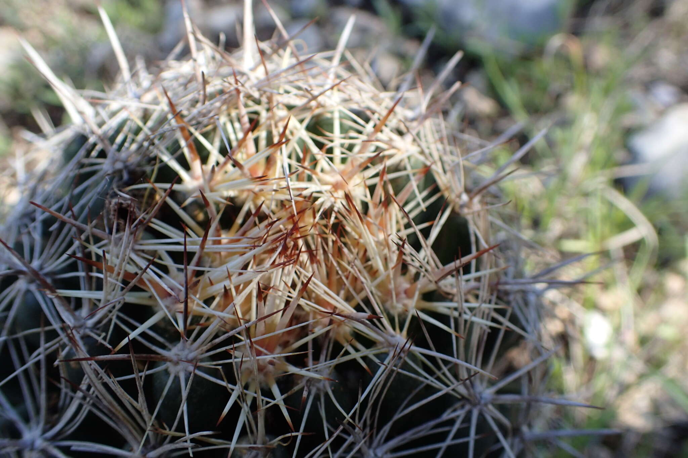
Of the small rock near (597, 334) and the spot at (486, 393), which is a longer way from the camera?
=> small rock near (597, 334)
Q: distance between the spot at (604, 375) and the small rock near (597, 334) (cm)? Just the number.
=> 1.7
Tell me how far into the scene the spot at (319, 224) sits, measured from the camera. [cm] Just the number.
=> 12.7
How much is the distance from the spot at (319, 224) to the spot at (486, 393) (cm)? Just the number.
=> 4.3
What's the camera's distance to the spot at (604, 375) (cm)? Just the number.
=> 20.4
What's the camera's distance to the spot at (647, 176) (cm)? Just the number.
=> 24.4
